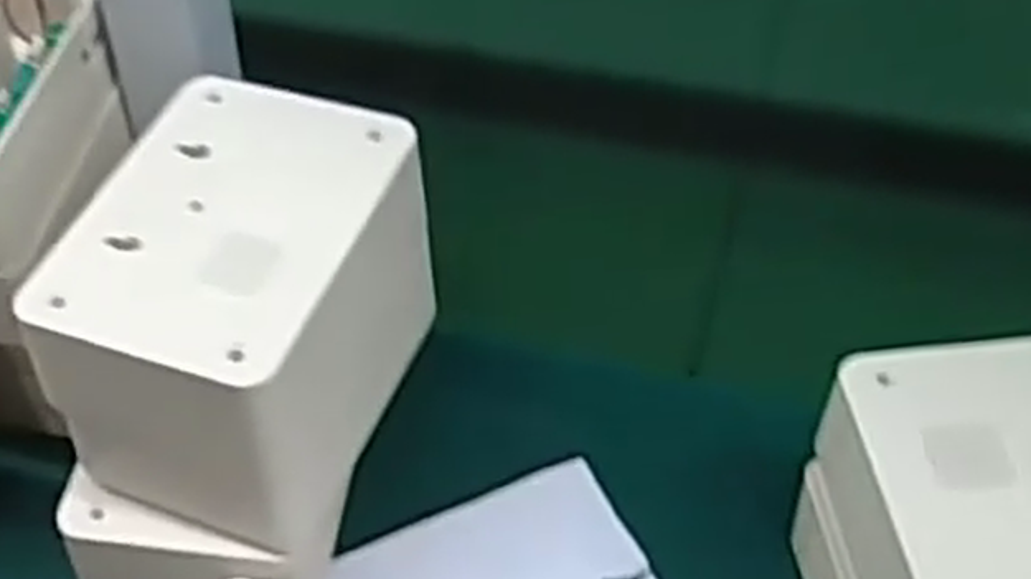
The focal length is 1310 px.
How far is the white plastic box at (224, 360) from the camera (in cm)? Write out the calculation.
Edges: (314, 97), (134, 507)
Actual size ~ 17.7 cm
Apparent size = sqrt((314 - 134)**2 + (507 - 97)**2) = 448 px
Depth = focal length * actual size / apparent size = 1310 * 17.7 / 448 = 51.8 cm
